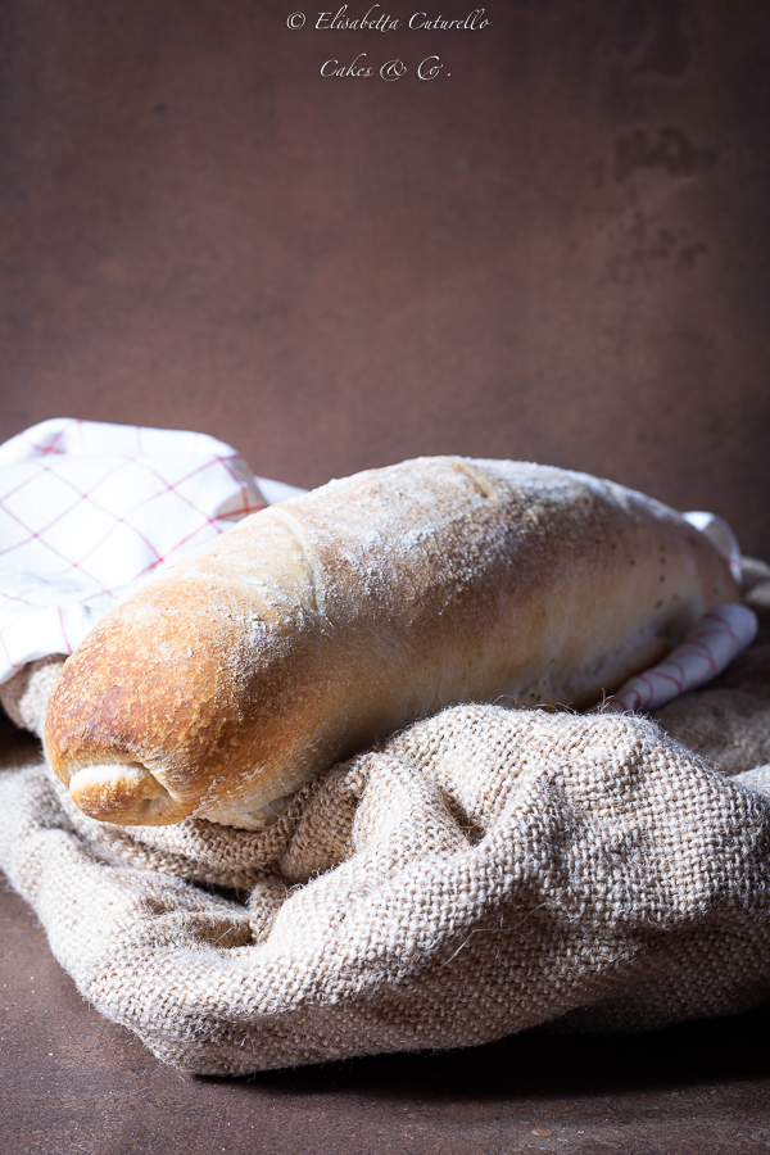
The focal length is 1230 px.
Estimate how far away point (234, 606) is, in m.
0.443
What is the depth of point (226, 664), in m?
0.426
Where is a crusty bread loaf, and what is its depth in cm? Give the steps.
Location: (370, 632)
Edge pixels: (46, 734), (693, 529)
Apparent size = sqrt((693 - 46)^2 + (734 - 529)^2) = 679 px
Real size ≈ 27.0 cm
Depth = focal length * real size / apparent size = 1230 * 27.0 / 679 = 48.9 cm
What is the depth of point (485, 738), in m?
0.434
